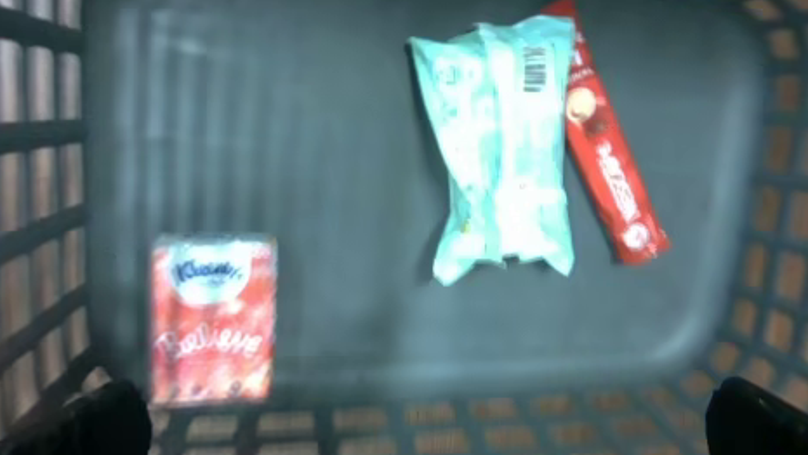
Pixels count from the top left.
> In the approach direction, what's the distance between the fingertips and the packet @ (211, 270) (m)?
Close to 0.139 metres.
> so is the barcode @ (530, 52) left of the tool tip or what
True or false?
false
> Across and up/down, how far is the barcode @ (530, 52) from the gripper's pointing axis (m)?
Move the gripper 0.048 metres to the right and 0.021 metres up.
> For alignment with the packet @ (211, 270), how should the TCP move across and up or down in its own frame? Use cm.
The in-plane displacement from the gripper axis to the packet @ (211, 270) amounts to 9.5 centimetres to the left and 5.9 centimetres down.
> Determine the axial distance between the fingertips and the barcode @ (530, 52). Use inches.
8.1 inches from the fingertips.
